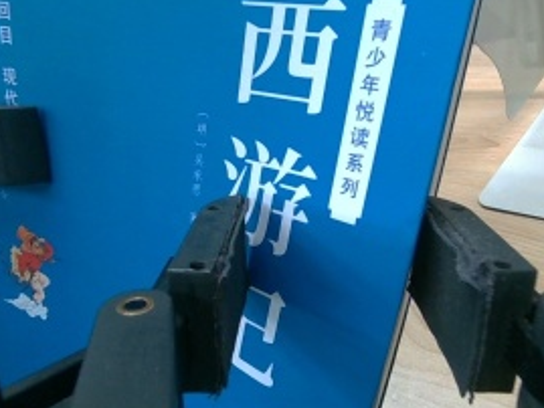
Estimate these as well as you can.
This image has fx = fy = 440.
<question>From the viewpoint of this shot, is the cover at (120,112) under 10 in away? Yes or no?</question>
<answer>yes</answer>
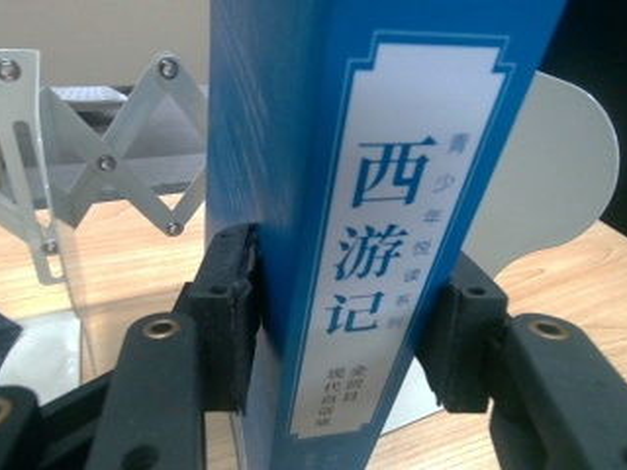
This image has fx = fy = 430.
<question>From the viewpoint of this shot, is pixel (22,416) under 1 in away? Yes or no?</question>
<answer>no</answer>
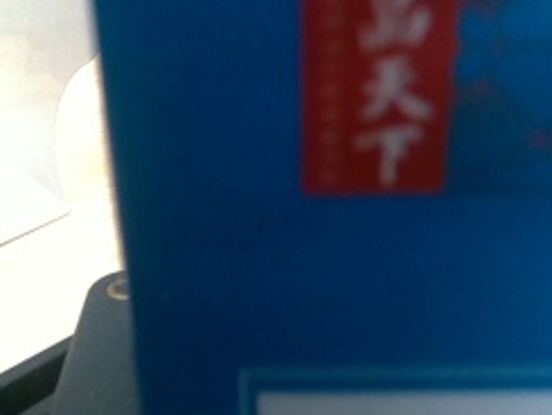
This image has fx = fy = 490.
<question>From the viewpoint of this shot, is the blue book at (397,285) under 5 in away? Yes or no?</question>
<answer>yes</answer>
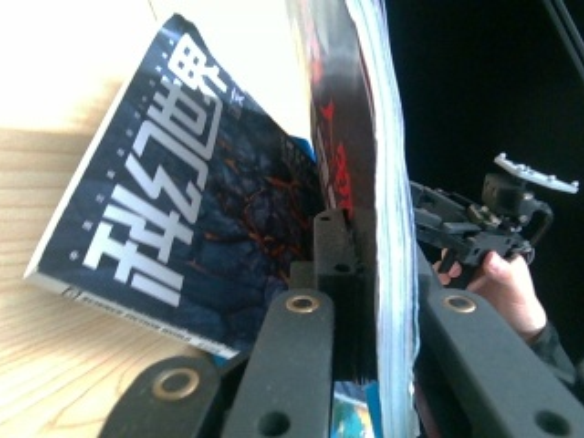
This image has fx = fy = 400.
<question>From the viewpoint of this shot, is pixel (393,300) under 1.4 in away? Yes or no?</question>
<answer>no</answer>
